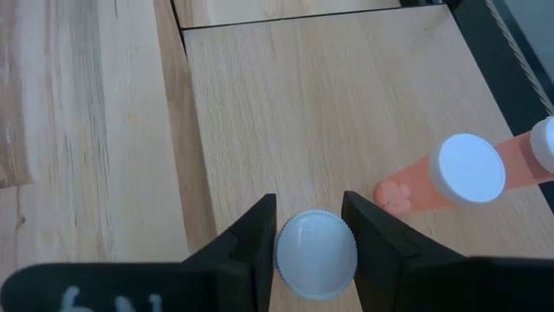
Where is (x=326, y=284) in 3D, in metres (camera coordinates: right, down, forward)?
(0.013, 0.037, 0.082)

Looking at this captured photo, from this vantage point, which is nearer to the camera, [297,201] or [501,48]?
[297,201]

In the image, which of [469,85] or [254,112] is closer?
[254,112]

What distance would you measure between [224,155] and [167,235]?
0.071 m

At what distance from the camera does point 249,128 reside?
0.163 meters

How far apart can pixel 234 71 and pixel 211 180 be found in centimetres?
7.0

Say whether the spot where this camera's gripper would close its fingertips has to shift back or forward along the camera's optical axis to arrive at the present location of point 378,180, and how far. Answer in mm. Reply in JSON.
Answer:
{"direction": "forward", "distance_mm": 52}

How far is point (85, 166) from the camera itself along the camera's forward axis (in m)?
0.189

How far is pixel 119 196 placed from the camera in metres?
0.186

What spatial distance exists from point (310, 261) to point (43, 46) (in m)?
0.258

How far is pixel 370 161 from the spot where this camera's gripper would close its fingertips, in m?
0.071

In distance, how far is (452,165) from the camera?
0.100 meters

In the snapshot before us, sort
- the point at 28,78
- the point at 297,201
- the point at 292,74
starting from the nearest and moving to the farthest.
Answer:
the point at 297,201, the point at 292,74, the point at 28,78

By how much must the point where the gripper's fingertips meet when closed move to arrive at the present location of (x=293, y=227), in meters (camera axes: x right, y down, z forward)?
(-0.007, 0.003, -0.023)

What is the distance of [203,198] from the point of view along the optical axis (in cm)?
19.2

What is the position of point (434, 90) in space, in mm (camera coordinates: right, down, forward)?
(102, -45, 186)

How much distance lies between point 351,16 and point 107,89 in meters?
0.186

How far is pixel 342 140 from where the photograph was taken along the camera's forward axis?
16.7cm

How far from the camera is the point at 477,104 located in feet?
0.610

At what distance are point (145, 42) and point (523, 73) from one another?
31.1 centimetres

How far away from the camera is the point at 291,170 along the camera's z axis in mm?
158

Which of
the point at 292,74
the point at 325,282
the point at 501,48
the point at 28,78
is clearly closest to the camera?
the point at 325,282

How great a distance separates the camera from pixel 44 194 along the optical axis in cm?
18.1

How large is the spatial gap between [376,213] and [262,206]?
0.036m

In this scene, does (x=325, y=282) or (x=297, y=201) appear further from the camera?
(x=297, y=201)

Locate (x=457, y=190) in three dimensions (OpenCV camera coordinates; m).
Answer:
(0.061, 0.011, 0.096)

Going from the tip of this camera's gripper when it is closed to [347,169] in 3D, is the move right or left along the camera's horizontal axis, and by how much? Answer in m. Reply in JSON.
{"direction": "right", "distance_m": 0.028}
